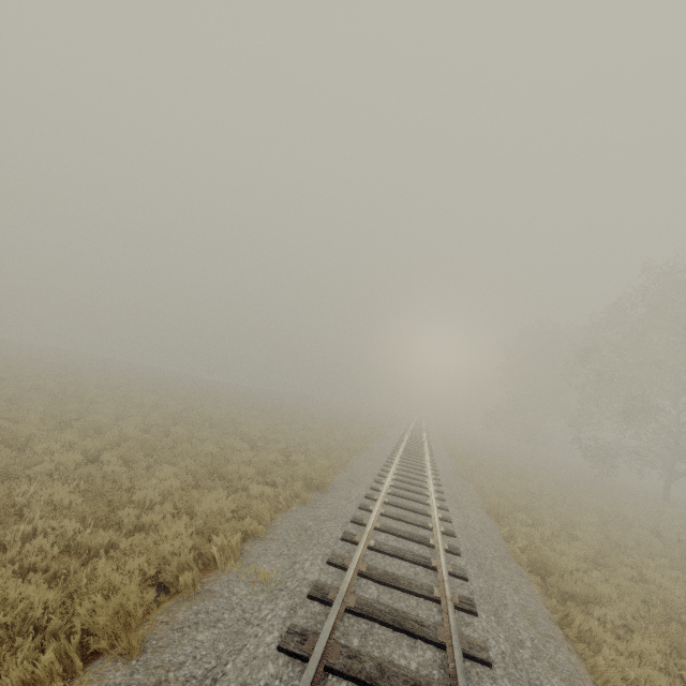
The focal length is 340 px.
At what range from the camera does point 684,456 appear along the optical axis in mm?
22188

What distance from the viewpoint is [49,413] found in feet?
41.6

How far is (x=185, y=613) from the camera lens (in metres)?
4.37

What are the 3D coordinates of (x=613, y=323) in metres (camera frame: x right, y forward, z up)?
(21.21, 26.88, 1.55)

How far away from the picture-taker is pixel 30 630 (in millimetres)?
3979

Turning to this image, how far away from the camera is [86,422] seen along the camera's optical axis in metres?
12.5

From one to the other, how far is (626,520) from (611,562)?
6.26 meters

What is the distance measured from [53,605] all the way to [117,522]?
3091 mm

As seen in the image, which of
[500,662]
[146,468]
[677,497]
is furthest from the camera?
[677,497]

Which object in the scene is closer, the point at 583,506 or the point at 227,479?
the point at 227,479

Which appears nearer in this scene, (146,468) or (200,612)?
(200,612)

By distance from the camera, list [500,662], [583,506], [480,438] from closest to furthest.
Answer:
[500,662]
[583,506]
[480,438]

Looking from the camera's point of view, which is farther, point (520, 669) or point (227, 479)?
point (227, 479)

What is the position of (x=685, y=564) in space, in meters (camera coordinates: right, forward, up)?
(10.44, 10.45, -6.75)

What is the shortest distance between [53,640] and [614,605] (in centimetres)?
979

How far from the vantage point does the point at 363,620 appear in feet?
15.4

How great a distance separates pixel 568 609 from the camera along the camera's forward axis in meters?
6.42

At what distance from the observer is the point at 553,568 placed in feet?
27.7

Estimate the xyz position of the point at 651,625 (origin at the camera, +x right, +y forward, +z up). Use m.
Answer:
(6.13, 6.82, -5.62)

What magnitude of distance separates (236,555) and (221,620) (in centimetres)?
170

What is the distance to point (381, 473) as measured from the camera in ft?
44.4

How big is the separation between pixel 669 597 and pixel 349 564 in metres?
7.87
